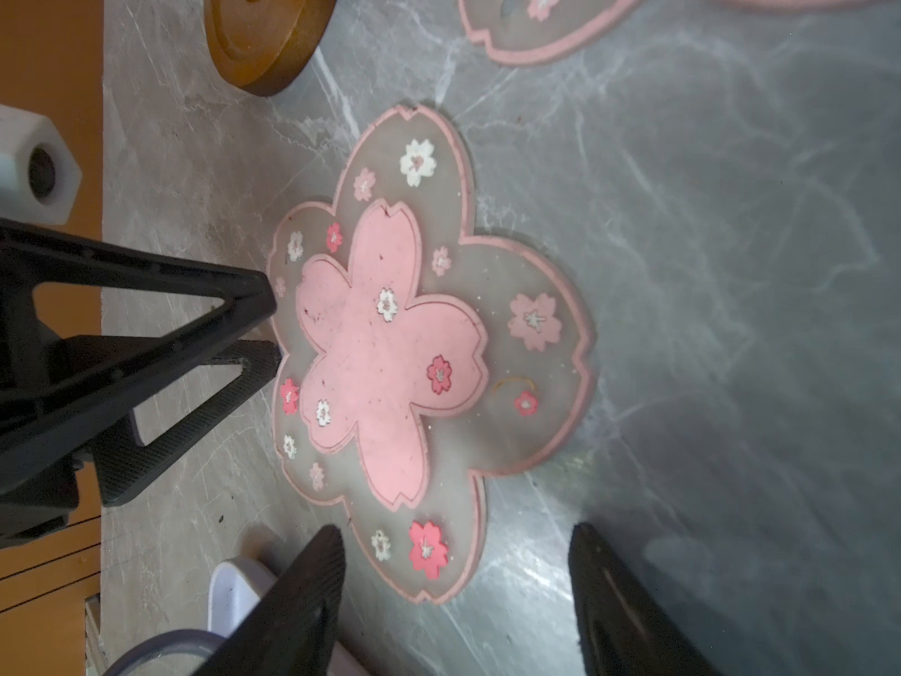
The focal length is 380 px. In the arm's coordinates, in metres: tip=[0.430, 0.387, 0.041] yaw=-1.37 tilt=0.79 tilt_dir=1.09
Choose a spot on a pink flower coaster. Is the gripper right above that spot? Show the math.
Pink flower coaster: at (432, 327)
Going straight down, the gripper lands at: (496, 510)
Offset right in the picture ≈ -0.022 m
Offset up in the picture ≈ 0.050 m
Picture right, in the arm's axes = (cos(yaw), sin(yaw)) = (cos(-1.37), sin(-1.37)) = (0.199, -0.980)
Picture up, in the arm's axes = (-sin(yaw), cos(yaw)) = (0.980, 0.199)
Move = offset right × picture right + offset up × picture up = -0.022 × (0.199, -0.980) + 0.050 × (0.980, 0.199) = (0.045, 0.032) m
Goal = tip + move = (0.430, 0.387) + (0.045, 0.032) = (0.475, 0.419) m
Length of the move = √(0.045² + 0.032²) = 0.055 m
Lined up (within 0.02 m)? 0.055 ≥ 0.02, so no
